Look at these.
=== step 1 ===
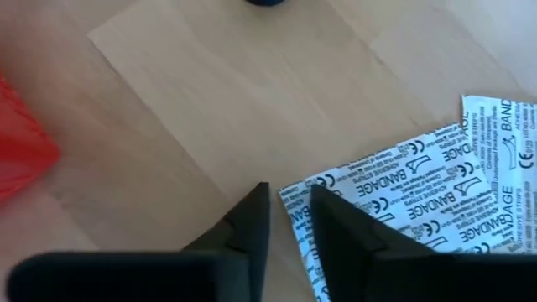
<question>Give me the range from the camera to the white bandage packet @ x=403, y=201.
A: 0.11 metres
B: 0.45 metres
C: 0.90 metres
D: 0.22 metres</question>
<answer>A</answer>
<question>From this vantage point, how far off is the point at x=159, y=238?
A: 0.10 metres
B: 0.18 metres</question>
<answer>A</answer>
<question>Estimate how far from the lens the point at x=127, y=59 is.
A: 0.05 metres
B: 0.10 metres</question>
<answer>B</answer>
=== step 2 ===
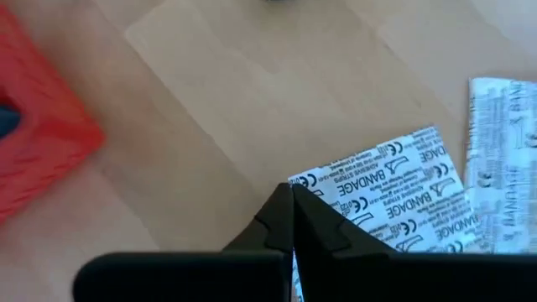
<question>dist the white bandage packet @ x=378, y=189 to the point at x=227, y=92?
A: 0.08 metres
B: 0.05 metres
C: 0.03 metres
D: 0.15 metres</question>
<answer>A</answer>
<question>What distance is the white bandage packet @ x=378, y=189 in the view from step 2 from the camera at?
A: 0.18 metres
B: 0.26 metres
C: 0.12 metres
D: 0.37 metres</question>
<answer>C</answer>
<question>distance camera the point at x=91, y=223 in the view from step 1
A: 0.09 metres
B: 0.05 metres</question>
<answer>A</answer>
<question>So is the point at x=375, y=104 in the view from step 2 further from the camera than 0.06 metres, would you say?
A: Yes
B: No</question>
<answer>A</answer>
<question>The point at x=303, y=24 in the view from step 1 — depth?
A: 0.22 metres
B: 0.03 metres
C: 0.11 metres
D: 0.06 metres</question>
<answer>C</answer>
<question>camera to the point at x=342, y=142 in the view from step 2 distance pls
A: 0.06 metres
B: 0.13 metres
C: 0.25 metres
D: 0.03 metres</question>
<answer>B</answer>
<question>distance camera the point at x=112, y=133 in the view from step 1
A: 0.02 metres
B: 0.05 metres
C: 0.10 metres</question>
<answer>C</answer>
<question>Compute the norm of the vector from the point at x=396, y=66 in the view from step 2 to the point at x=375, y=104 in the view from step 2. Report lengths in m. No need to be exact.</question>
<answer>0.02 metres</answer>
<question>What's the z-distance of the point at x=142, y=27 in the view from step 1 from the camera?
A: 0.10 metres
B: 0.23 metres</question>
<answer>A</answer>
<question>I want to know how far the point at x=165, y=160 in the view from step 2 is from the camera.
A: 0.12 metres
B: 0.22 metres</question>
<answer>A</answer>
